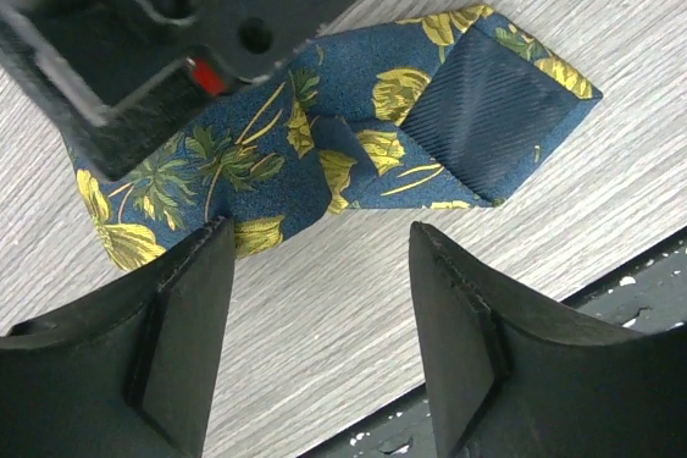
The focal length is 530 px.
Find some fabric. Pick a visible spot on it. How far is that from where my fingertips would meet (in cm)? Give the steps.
Where the fingertips would meet: at (319, 231), depth ≈ 14.9 cm
Fabric: at (413, 116), depth ≈ 18.3 cm
Ahead = object depth − fingertip depth = 18.3 − 14.9 = 3.4 cm
Right of the fingertips ≈ 3.2 cm
Down from the fingertips ≈ -3.6 cm
Distance = √(ahead² + right² + down²) = √(3.4² + 3.2² + (-3.6)²) = 5.9 cm
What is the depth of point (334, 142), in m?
0.185
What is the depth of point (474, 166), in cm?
18.6
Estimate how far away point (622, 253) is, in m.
0.200
